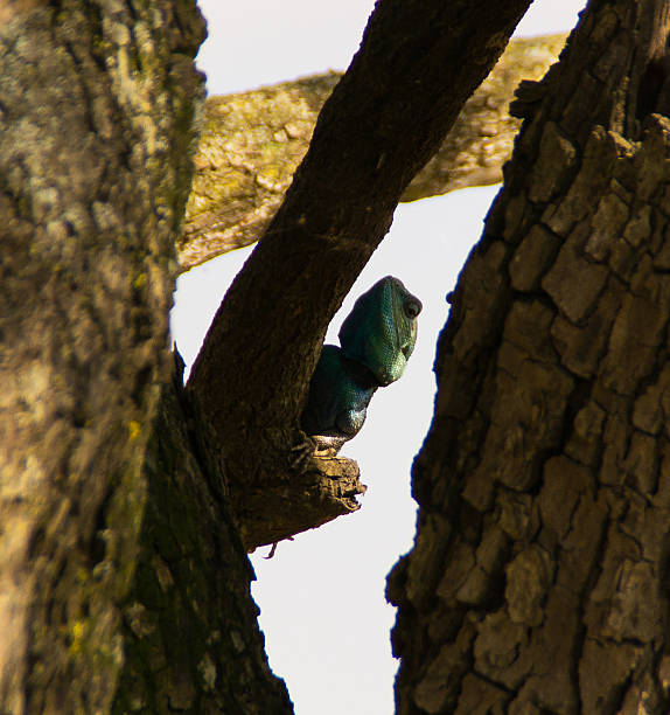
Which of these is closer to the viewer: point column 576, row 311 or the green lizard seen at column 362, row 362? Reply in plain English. Point column 576, row 311 is in front.
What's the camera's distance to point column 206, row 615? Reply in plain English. 268 millimeters, roughly.
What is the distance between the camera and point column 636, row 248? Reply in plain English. Somewhere near 262 millimeters.
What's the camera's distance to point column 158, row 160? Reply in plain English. The depth is 236 millimeters.
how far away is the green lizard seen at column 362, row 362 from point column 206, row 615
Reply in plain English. Roughly 199 millimeters.
